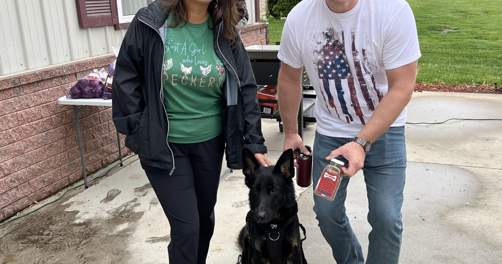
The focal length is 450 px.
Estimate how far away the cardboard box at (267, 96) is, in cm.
559.8
